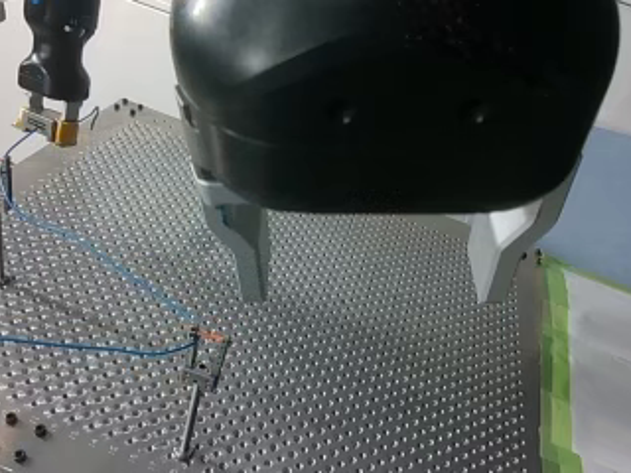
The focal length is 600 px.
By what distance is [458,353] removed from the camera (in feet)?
2.62

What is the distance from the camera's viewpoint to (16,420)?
1.837 ft

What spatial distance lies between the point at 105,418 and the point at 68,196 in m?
0.38

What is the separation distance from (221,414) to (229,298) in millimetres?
181

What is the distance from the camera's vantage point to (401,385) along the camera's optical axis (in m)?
0.72

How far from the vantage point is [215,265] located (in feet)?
2.68

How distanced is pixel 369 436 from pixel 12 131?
163.0cm

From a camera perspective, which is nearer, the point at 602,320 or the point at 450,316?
the point at 450,316

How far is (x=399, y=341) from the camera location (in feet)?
2.58

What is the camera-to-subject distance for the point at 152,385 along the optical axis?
0.63 metres

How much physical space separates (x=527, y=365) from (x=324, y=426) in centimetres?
33.2

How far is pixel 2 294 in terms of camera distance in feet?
2.23

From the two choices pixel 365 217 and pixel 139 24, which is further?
pixel 139 24

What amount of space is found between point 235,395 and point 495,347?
1.259ft

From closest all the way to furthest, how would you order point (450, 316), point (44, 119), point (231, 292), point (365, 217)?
point (44, 119) < point (231, 292) < point (450, 316) < point (365, 217)

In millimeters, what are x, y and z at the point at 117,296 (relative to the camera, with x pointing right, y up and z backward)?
(-237, -72, -721)

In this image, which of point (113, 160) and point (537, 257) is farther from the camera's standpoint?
point (537, 257)

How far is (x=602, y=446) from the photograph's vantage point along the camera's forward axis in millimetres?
730

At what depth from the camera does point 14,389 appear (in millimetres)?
587

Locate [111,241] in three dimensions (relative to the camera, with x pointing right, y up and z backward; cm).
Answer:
(-27.0, -0.7, -79.9)

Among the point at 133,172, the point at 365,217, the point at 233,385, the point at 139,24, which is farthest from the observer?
the point at 139,24

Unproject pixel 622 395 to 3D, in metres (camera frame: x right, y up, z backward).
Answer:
(0.423, -0.219, -0.820)

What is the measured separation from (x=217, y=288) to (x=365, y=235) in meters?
0.29
